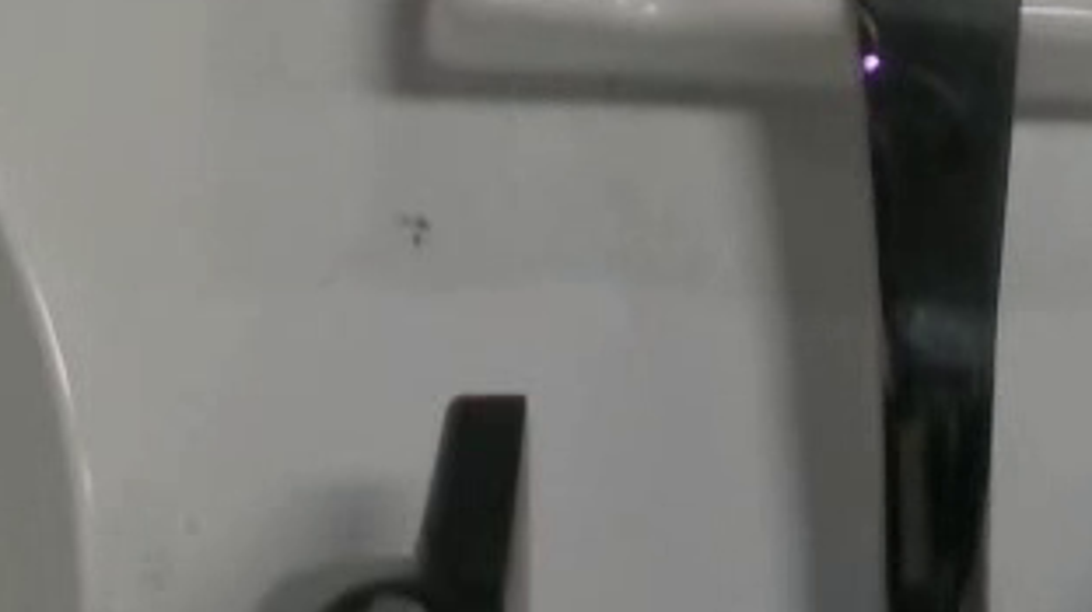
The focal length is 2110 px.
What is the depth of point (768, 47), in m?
0.22
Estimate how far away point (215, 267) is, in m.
0.23
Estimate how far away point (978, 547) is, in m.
0.22
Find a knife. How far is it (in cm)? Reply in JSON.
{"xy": [946, 12], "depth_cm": 21.9}
